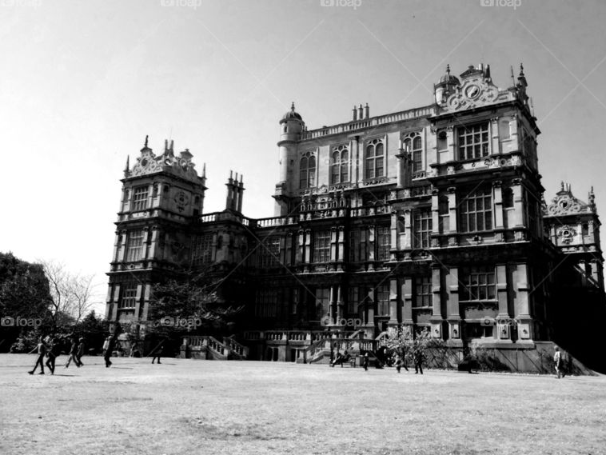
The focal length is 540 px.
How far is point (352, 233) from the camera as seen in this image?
49577 millimetres

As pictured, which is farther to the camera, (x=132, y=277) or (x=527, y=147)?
(x=132, y=277)

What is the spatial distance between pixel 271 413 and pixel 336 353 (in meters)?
27.4

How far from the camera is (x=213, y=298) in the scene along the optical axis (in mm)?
49424

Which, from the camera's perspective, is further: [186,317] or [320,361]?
[186,317]

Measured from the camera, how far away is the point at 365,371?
106 ft

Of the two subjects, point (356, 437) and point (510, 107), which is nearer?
point (356, 437)

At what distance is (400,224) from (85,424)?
3719cm

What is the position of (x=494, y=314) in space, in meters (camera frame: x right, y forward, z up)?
(13.21, 36.62, -6.00)

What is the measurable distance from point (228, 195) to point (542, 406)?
143 feet

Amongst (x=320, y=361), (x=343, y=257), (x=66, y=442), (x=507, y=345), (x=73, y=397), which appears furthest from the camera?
(x=343, y=257)

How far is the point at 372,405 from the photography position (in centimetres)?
1508

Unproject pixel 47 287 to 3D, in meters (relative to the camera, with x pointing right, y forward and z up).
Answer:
(-25.88, 55.73, -6.05)

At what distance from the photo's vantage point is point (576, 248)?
184ft

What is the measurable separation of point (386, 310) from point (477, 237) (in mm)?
11761

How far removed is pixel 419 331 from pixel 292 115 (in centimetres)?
3064

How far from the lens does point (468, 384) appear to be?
23.4 m

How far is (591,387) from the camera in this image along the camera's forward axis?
23.2m

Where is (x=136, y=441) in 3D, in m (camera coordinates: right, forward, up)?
(-2.89, 9.58, -3.72)

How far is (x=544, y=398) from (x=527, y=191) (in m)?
24.0

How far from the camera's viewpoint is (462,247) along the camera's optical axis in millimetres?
38236

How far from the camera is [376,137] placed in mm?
55151

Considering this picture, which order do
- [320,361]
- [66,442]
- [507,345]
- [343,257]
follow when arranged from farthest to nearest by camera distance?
1. [343,257]
2. [320,361]
3. [507,345]
4. [66,442]
